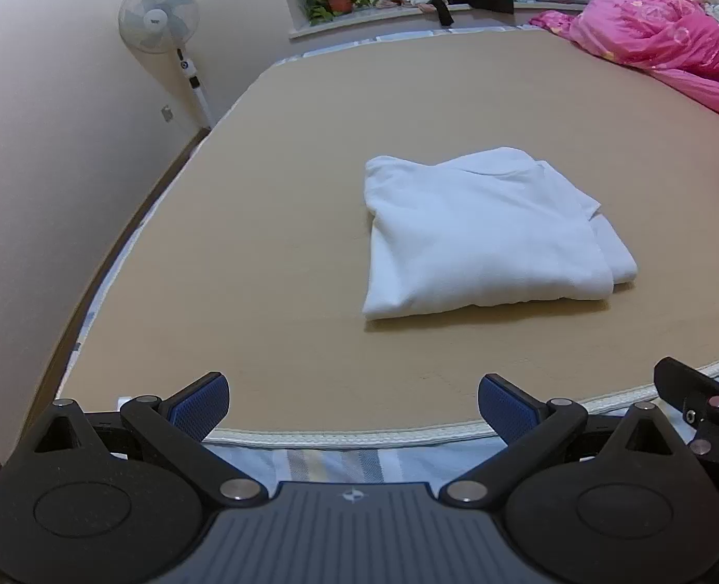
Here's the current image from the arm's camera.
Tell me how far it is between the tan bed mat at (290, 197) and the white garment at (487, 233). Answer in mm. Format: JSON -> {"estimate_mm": 354}
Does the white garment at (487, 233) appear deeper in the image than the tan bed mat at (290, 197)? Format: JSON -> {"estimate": false}
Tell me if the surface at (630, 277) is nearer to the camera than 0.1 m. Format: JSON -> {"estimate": false}
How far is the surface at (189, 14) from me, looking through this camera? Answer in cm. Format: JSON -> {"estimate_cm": 147.3}
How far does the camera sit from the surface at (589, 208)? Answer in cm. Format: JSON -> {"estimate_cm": 37.1}
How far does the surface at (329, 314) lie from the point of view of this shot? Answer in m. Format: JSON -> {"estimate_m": 0.408}
